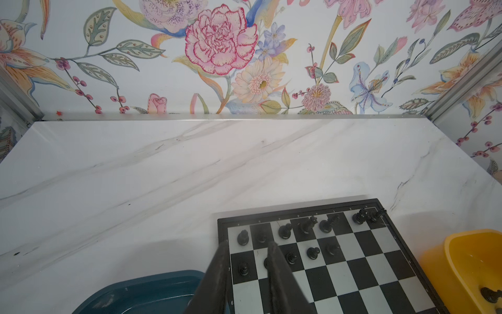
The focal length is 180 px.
Prompt: Where should a text box go to avoid covering the dark teal tray at pixel (157, 293), right or left?
Options: right | left
Response: right

Prompt: Turned upside down by a half turn, would the image show the dark teal tray at pixel (157, 293) in its left half?
Options: yes | no
Response: no

